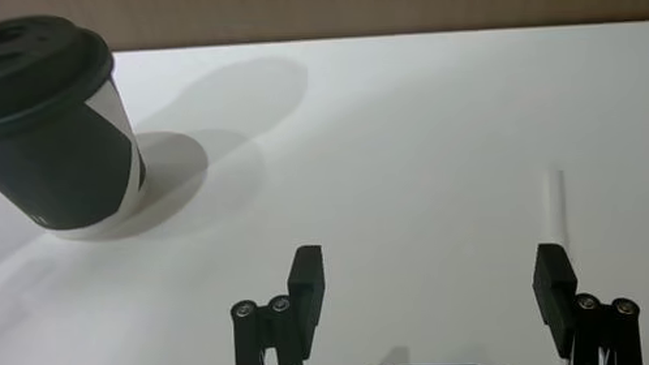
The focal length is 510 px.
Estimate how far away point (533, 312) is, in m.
0.26
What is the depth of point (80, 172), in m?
0.26
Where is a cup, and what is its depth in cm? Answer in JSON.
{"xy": [57, 146], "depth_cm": 24.1}
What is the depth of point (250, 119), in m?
0.38
